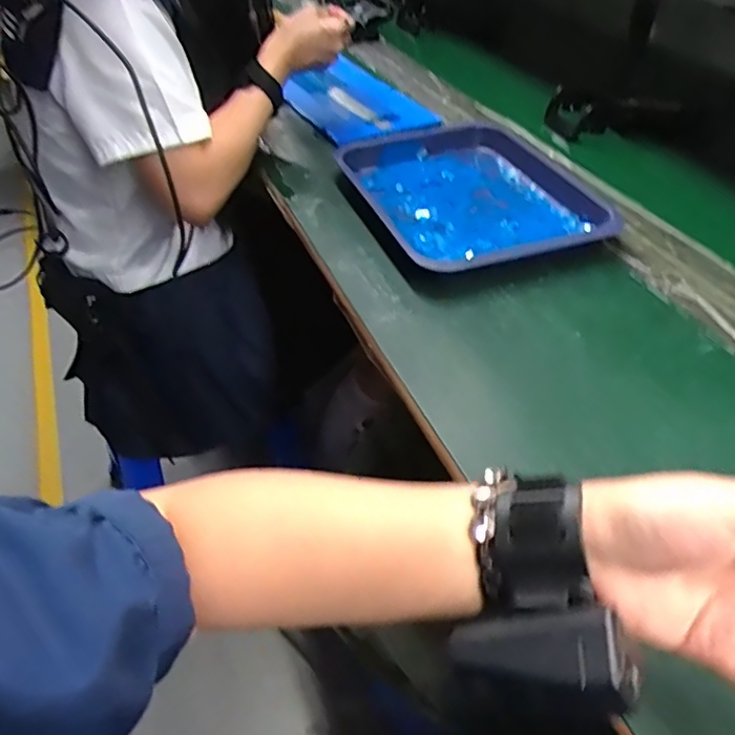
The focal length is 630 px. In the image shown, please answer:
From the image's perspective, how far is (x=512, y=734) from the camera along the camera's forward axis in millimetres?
679

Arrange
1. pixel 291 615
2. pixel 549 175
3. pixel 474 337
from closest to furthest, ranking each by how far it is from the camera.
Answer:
pixel 291 615
pixel 474 337
pixel 549 175

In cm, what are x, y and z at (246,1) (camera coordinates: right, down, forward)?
(-13.2, -40.0, 69.1)

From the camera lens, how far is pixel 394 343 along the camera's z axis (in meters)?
0.507

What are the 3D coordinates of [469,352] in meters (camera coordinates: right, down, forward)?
(0.080, -0.012, 0.495)

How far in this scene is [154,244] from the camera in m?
0.698

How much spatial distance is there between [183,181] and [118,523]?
376 millimetres

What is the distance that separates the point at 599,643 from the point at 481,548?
0.060 m

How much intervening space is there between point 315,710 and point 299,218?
0.717m

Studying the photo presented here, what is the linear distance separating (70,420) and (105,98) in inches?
19.01

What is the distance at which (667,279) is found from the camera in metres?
0.553

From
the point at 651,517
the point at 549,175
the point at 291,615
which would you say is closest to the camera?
the point at 651,517

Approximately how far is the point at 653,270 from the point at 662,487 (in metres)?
0.377

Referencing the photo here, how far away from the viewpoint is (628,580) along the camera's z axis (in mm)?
251

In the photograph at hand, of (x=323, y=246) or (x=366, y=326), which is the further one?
(x=323, y=246)

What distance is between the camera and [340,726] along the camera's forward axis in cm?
92.9

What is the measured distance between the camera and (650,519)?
23.8 cm

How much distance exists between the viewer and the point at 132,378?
0.831 metres

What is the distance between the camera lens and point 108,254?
0.695 m

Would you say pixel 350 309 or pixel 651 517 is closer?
pixel 651 517

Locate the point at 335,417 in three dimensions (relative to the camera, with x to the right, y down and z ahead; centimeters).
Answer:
(-5.5, 8.5, 107.9)

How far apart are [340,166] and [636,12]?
3.869ft

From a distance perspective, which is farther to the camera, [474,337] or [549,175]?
[549,175]
